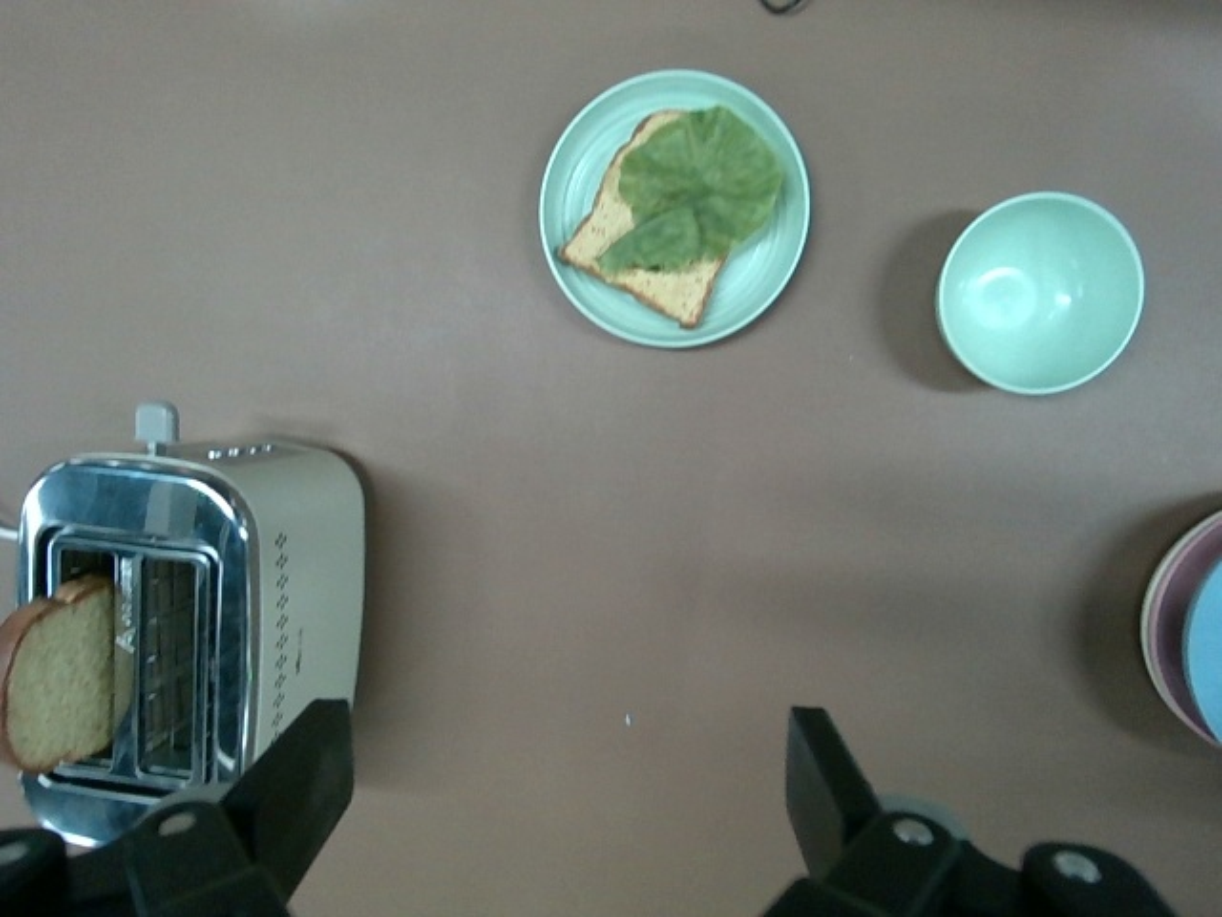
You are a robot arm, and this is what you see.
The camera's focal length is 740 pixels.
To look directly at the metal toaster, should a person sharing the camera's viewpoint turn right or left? left
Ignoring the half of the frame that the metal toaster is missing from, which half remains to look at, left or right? left
